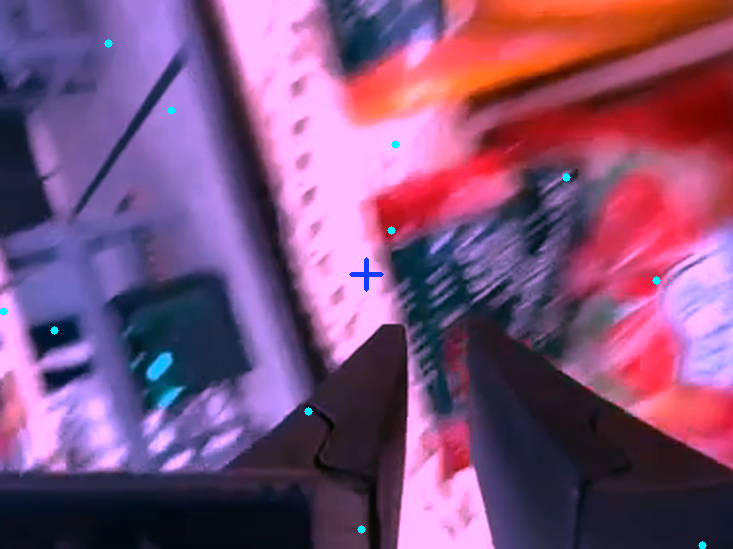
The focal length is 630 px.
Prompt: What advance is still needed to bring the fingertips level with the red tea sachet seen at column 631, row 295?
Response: 1.1 cm

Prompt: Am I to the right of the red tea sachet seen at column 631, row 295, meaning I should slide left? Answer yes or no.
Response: no

